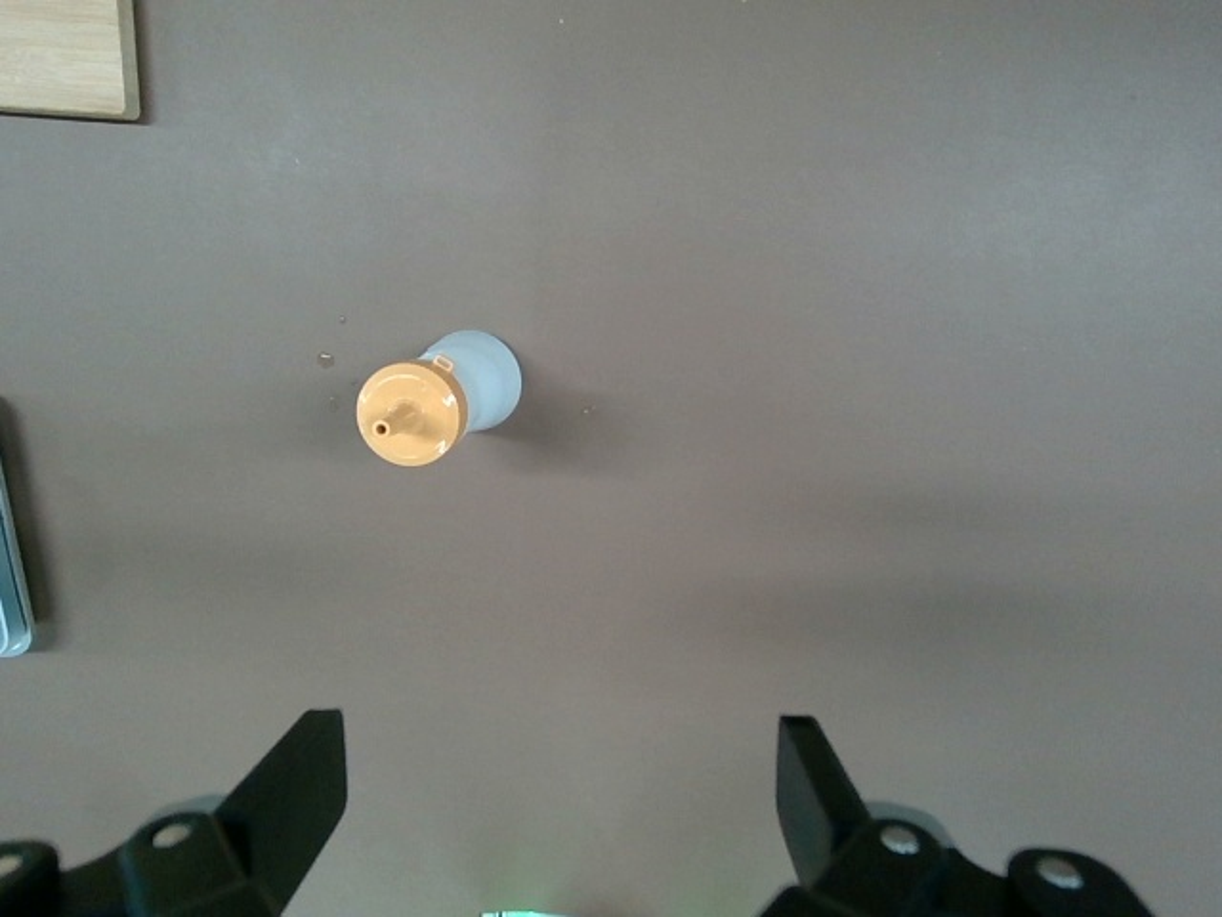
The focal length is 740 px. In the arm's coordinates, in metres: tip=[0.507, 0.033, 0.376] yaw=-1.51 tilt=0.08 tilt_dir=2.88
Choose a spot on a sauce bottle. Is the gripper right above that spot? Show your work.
Sauce bottle: at (436, 396)
Where the gripper would land: (608, 443)
Gap right in the image ≈ -0.081 m
Gap up in the image ≈ 0.053 m
Image right, in the arm's axes = (cos(yaw), sin(yaw)) = (cos(-1.51), sin(-1.51)) = (0.061, -0.998)
Image up, in the arm's axes = (-sin(yaw), cos(yaw)) = (0.998, 0.061)
Move = gap right * image right + gap up * image up = -0.081 * (0.061, -0.998) + 0.053 * (0.998, 0.061) = (0.048, 0.084) m
New position = tip + move = (0.507, 0.033) + (0.048, 0.084) = (0.555, 0.117) m
Length of the move = sqrt(0.048^2 + 0.084^2) = 0.097 m
Lined up (within 0.02 m)? 0.097 >= 0.02, so no
